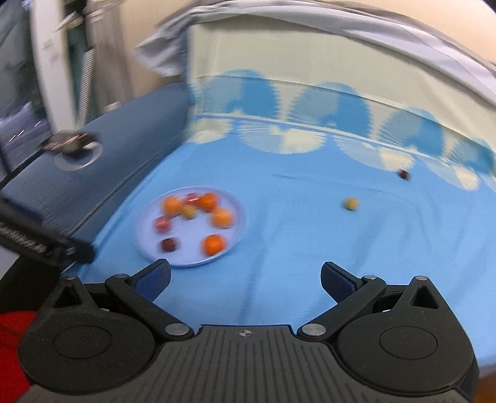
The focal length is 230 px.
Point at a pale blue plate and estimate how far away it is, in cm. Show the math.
Pixel: (188, 232)
Opposite edges: (135, 238), (246, 214)
Apparent size = sqrt((246 - 135)^2 + (238 - 214)^2) = 114 px
True size ≈ 19.8 cm
Distance = focal length * true size / apparent size = 230 * 19.8 / 114 = 39.9 cm
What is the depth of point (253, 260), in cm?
35.2
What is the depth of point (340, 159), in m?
0.58
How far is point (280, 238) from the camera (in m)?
0.39
